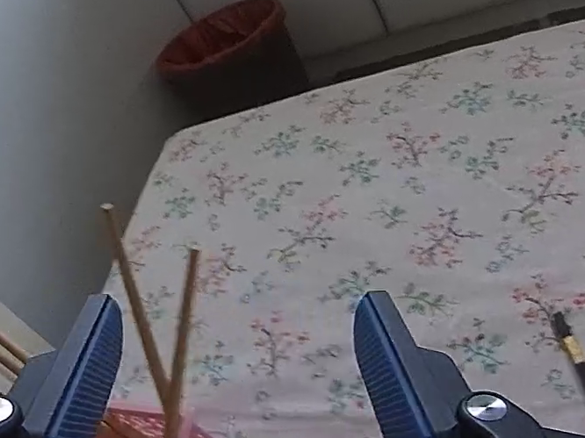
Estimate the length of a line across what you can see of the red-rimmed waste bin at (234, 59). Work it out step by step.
Physical span ≈ 23.4 cm
Edge pixels: (168, 82), (290, 40)
Apparent span = sqrt((290 - 168)^2 + (82 - 40)^2) = 129 px
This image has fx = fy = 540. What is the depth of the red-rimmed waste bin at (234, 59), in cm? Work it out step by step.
Depth = focal length * physical span / apparent span = 540 * 23.4 / 129 = 98.0 cm
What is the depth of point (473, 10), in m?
1.029
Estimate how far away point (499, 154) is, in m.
0.418
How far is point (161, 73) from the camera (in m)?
0.984
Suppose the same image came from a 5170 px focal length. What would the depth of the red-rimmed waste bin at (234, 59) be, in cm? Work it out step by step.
Depth = focal length * physical span / apparent span = 5170 * 23.4 / 129 = 937.8 cm
